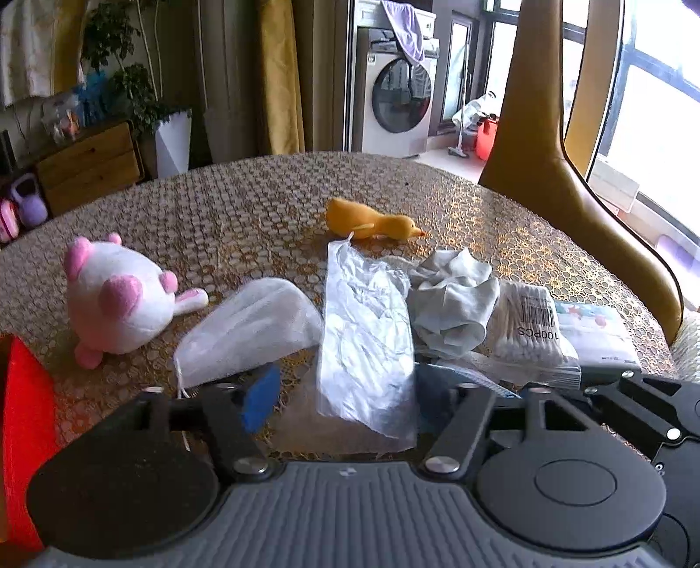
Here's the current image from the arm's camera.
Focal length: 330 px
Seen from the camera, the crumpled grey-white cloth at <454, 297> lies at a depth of 22.3 cm.
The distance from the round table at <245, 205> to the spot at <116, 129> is 125.5 cm.
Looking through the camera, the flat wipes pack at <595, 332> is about 23.4 cm away.
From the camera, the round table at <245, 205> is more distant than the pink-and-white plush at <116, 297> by 23.3 cm.
